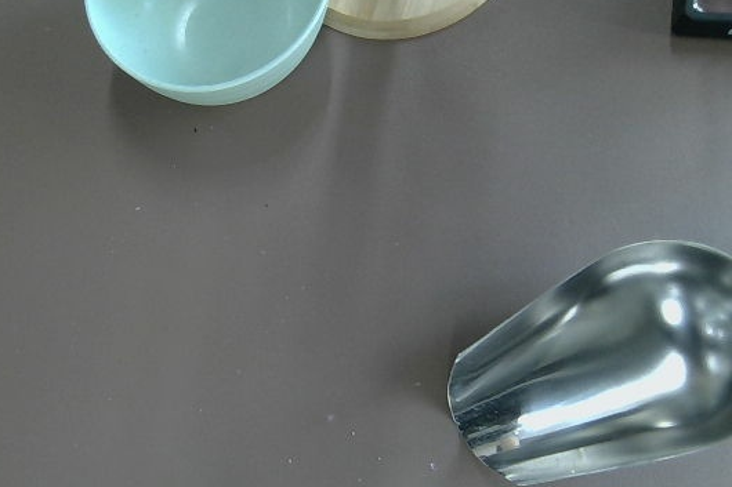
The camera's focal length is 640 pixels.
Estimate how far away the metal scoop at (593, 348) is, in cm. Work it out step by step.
Actual size ≈ 9.6 cm
Edges: (578, 272), (617, 468)
Size in pixels = sqrt((617 - 578)^2 + (468 - 272)^2) = 200 px
Depth = focal length * actual size / size in pixels = 640 * 9.6 / 200 = 30.7 cm
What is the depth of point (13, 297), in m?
0.385
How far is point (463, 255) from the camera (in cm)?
35.0
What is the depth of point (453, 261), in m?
0.350
